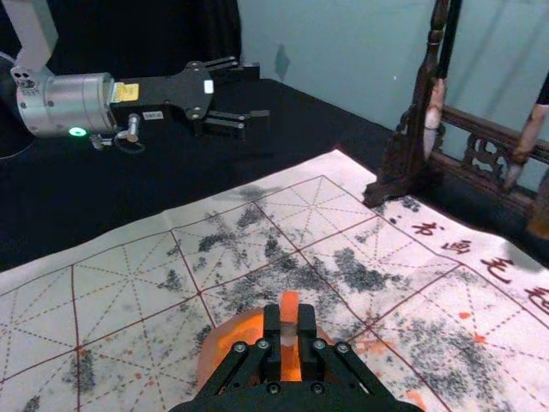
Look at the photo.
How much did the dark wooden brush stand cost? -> The photo can't show that.
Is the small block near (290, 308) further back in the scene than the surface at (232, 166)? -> no
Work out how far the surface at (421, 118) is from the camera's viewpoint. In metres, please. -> 0.319 m
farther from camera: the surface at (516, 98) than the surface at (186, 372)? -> yes
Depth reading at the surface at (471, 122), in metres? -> 0.275 m
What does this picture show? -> A black gripper reaches over an orange object on a white, ink-smudged calligraphy practice sheet with a red grid, with another robot arm at the upper left and brushes hanging from a dark wooden stand at the right.
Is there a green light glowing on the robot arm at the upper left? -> Yes, it's glowing green.
